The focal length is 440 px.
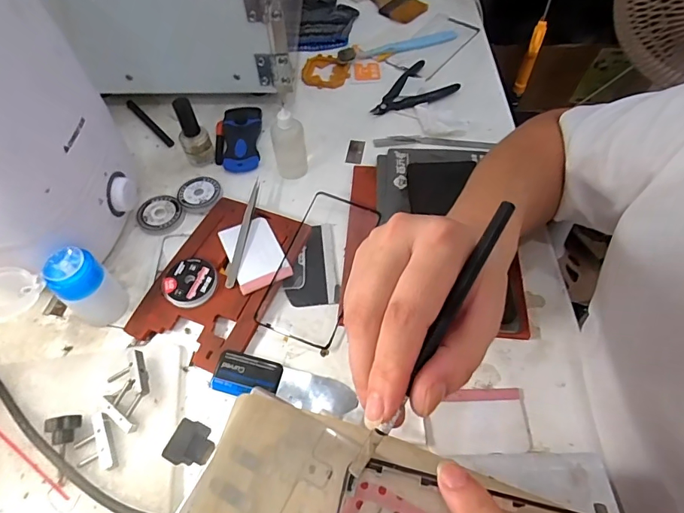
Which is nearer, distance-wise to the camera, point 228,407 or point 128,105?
point 228,407

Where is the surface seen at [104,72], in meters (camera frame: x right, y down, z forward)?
(-0.282, -0.219, 0.518)

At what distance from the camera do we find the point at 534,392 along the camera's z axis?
0.364 metres

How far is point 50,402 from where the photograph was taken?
0.356 meters

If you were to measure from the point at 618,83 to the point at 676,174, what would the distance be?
25.85 inches

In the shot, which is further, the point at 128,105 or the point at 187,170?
the point at 128,105

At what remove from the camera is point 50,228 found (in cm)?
35.3

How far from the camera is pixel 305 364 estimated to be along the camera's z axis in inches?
14.90

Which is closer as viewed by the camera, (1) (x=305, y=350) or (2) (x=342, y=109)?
(1) (x=305, y=350)

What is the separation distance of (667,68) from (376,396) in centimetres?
76.2

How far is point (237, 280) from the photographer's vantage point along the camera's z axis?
41.0 cm

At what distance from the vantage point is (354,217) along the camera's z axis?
45.2 cm

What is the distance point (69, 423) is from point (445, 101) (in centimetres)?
51.5

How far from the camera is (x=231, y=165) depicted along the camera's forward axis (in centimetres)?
50.0

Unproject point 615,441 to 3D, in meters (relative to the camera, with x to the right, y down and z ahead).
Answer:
(0.191, 0.129, 0.303)

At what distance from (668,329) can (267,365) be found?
0.940 ft

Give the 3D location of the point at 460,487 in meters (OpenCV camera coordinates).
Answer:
(0.049, 0.096, 0.180)

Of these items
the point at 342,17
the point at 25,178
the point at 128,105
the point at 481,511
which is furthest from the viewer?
the point at 342,17

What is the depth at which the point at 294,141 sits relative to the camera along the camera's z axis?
0.459m

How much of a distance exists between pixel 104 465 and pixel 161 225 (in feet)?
0.755

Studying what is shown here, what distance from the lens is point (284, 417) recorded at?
0.209 metres

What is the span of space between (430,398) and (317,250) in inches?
10.97

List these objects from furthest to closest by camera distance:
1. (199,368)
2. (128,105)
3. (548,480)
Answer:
(128,105) > (199,368) > (548,480)
